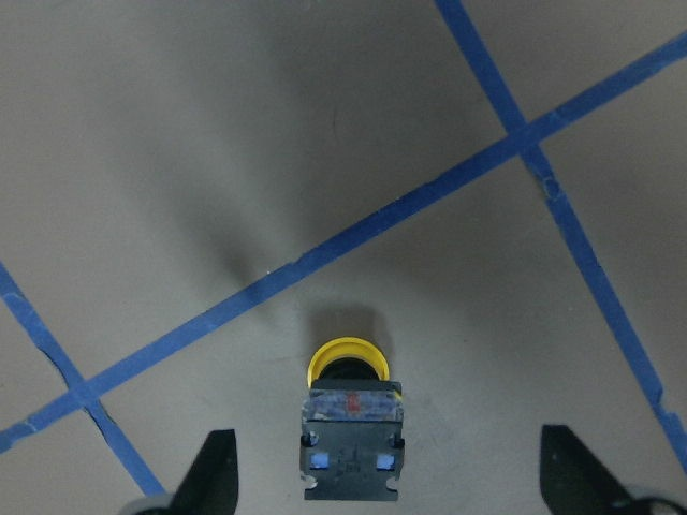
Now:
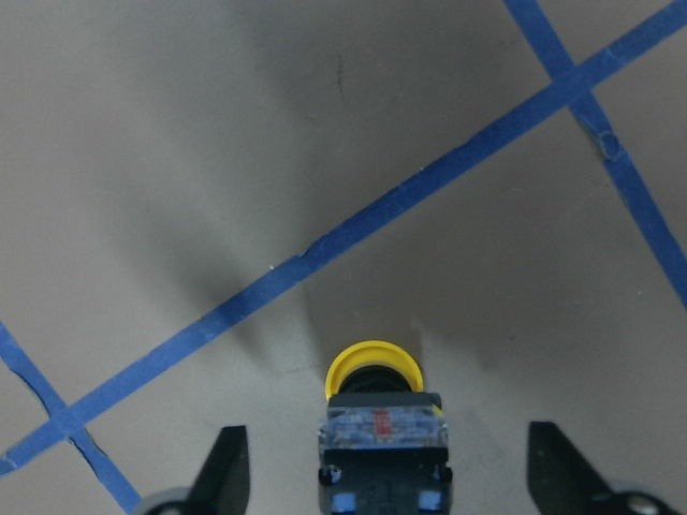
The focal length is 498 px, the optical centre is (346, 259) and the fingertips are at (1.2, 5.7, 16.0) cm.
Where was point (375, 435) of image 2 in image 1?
[346, 411]
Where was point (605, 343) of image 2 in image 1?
[541, 348]
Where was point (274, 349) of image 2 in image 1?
[266, 340]
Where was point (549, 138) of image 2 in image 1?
[503, 180]
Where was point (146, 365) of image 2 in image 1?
[156, 348]
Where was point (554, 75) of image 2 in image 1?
[509, 130]
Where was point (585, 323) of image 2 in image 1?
[525, 331]
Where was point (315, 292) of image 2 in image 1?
[303, 294]
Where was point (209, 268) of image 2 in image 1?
[215, 271]
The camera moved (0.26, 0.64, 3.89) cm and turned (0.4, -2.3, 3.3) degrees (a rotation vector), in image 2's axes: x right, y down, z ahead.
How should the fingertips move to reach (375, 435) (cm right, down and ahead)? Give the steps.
Match in image 1: (346, 411)
Lens distortion: small
Corrected for the turn = (346, 411) rotated by (-0.4, 2.3, -3.3) degrees = (375, 414)
Parallax in y = 414 - 435 = -21 px
Pixels from centre = 414 - 259 = 155 px
Depth = (focal length · move down - pixels from centre · move ahead) / parallax = (498 · 0.64 - 155 · 3.89) / (-21) = (318.72 - 602.95) / (-21) = -284.23 / (-21) = 13.5 cm
Right of the camera = (x - centre x) · depth / focal length = (375 - 346) · 13.5 / 498 = 0.8 cm
Down from the camera = (y - centre y) · depth / focal length = (435 - 259) · 13.5 / 498 = 4.8 cm
From the fingertips = (right, down, depth) - fingertips = (0.8, 4.8, 13.5) - (1.2, 5.7, 16.0) = (-0.4, -0.9, -2.5) cm
Would the fingertips close on that exact spot? maybe
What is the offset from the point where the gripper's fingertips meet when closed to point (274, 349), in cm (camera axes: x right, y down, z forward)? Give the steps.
Match in image 1: (266, 340)
Lens distortion: small
Corrected for the turn = (266, 340) rotated by (-0.4, 2.3, -3.3) degrees = (291, 347)
Parallax in x = 291 - 274 = 17 px
Pixels from centre = 291 - 346 = -55 px
Depth = (focal length · move right - pixels from centre · move ahead) / parallax = (498 · 0.26 - (-55) · 3.89) / 17 = (129.48 - (-213.95)) / 17 = 343.43 / 17 = 20.2 cm
Right of the camera = (x - centre x) · depth / focal length = (274 - 346) · 20.2 / 498 = -2.9 cm
Down from the camera = (y - centre y) · depth / focal length = (349 - 259) · 20.2 / 498 = 3.7 cm
From the fingertips = (right, down, depth) - fingertips = (-2.9, 3.7, 20.2) - (1.2, 5.7, 16.0) = (-4.1, -2.0, 4.2) cm
Would the fingertips close on that exact spot? no
